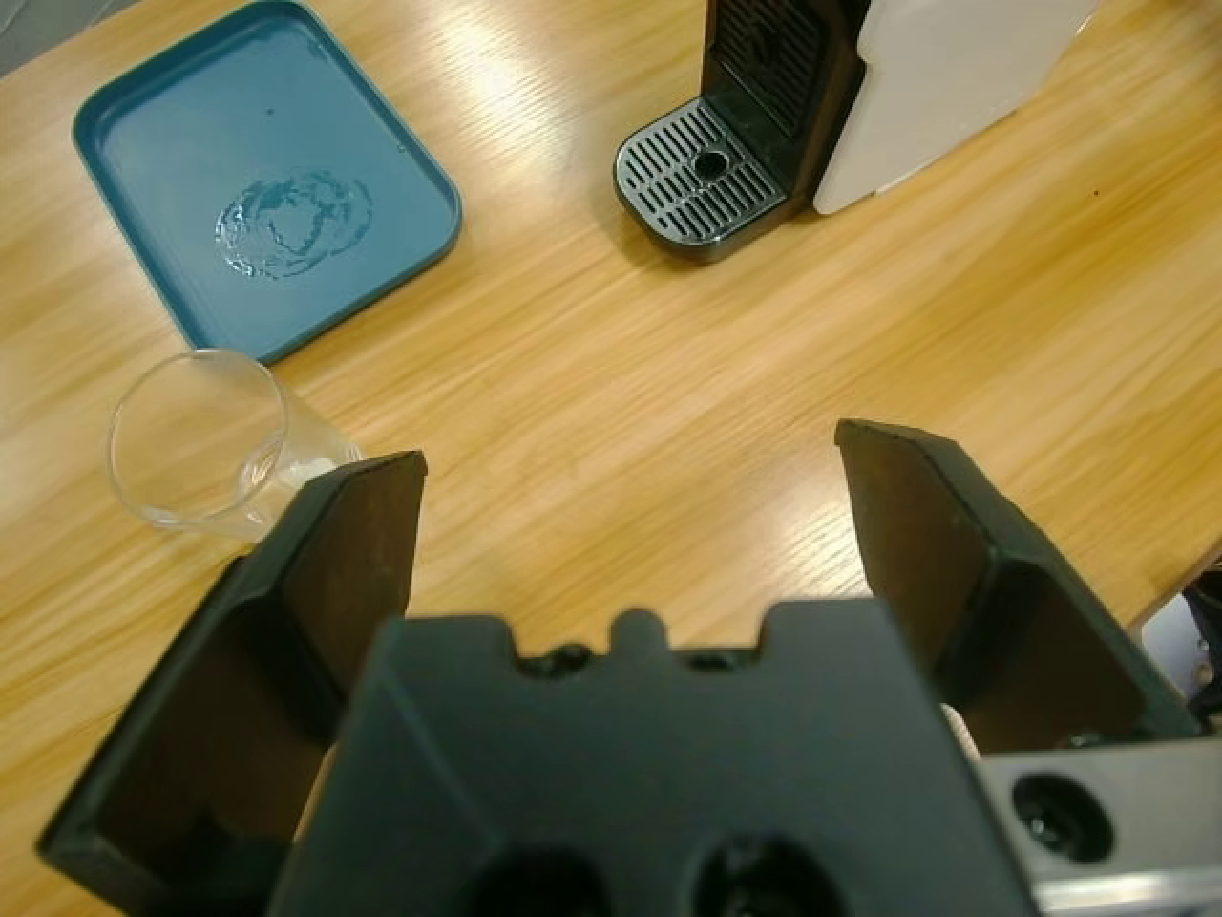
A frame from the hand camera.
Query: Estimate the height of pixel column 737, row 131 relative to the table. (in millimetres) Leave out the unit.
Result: 29
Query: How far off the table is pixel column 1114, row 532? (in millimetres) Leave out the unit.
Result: 0
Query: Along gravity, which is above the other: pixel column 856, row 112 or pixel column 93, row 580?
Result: pixel column 856, row 112
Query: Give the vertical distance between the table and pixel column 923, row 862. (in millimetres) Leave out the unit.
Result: 247
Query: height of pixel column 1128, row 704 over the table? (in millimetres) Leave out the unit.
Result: 227
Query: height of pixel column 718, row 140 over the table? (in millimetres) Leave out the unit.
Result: 26
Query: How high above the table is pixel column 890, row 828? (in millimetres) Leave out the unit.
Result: 245
